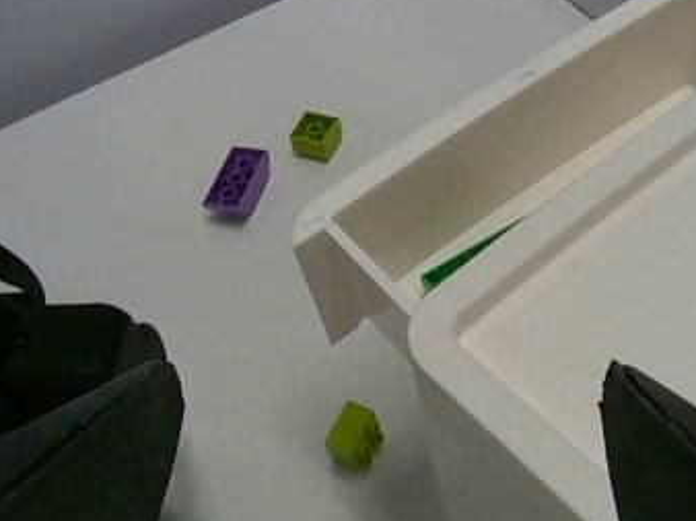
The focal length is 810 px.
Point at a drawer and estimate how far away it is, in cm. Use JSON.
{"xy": [445, 169], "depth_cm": 36.7}
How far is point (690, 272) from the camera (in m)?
0.284
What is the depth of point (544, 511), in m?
0.239
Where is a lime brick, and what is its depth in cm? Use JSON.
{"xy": [355, 433], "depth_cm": 49.4}
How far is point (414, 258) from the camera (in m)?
0.390
